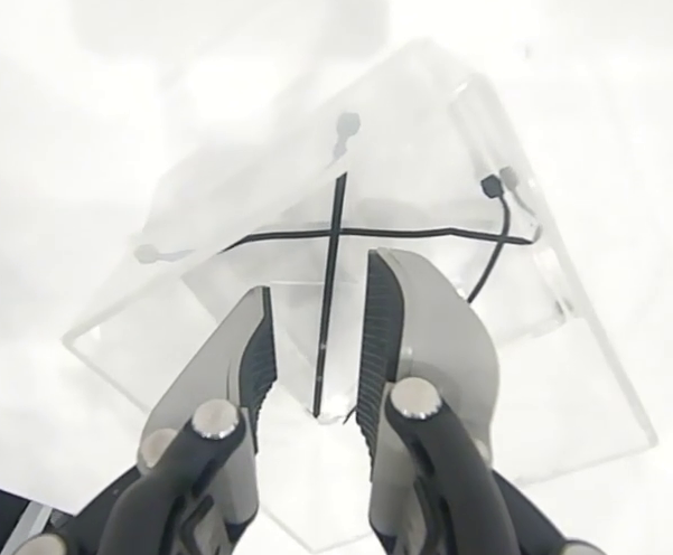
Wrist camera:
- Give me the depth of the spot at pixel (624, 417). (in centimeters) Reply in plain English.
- The depth is 17.6 cm.
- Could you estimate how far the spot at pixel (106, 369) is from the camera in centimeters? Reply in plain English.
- Its depth is about 16.7 cm.
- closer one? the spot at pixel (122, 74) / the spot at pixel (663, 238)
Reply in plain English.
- The spot at pixel (122, 74) is the nearer one.
